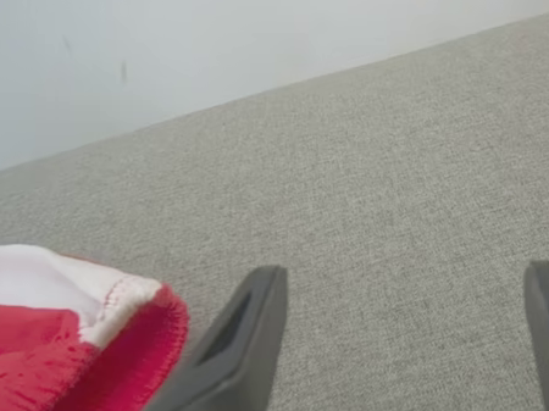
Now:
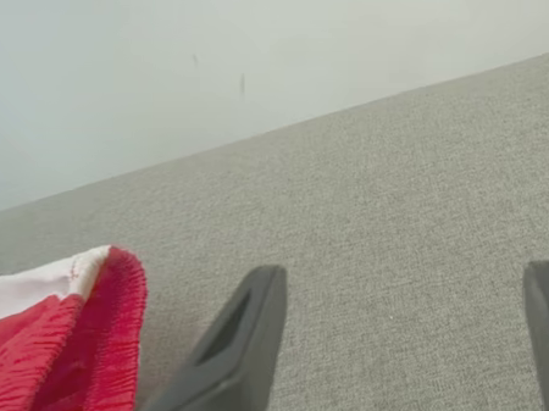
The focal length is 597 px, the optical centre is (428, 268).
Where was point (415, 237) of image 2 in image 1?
[281, 256]
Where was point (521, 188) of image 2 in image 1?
[404, 196]
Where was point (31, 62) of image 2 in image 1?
out of view
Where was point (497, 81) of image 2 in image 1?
[392, 70]
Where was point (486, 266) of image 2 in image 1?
[357, 292]
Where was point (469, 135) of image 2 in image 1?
[354, 134]
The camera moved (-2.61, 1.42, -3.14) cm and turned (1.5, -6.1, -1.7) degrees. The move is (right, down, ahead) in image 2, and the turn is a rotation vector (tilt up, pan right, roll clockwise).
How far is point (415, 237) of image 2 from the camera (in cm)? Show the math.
Match in image 1: (281, 256)
Lens distortion: small
Corrected for the turn = (281, 256) rotated by (-1.5, 6.1, 1.7) degrees = (347, 268)
Shift in x = 347 − 415 = -68 px
Pixels from centre = 347 − 428 = -81 px
Depth = (focal length × move right − pixels from centre × move ahead) ÷ shift = (597 × (-2.61) − (-81) × (-3.14)) ÷ (-68) = (-1558.17 − 254.34) ÷ (-68) = -1812.51 ÷ (-68) = 26.7 cm
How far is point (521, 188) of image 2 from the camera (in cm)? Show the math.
Match in image 1: (404, 196)
Lens distortion: small
Corrected for the turn = (404, 196) rotated by (-1.5, 6.1, 1.7) degrees = (470, 212)
Shift in x = 470 − 521 = -51 px
Pixels from centre = 470 − 428 = 42 px
Depth = (focal length × move right − pixels from centre × move ahead) ÷ shift = (597 × (-2.61) − 42 × (-3.14)) ÷ (-51) = (-1558.17 − (-131.88)) ÷ (-51) = -1426.29 ÷ (-51) = 28.0 cm
